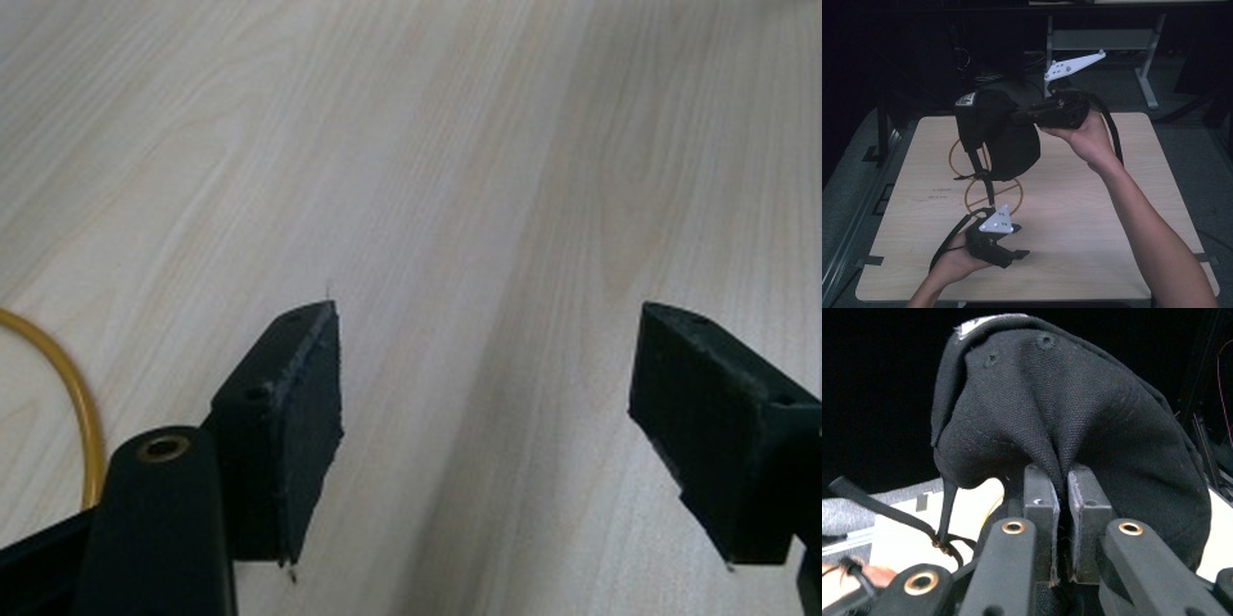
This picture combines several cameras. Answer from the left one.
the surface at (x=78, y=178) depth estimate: 225 mm
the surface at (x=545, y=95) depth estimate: 237 mm
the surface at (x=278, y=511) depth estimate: 74 mm
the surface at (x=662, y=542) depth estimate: 153 mm
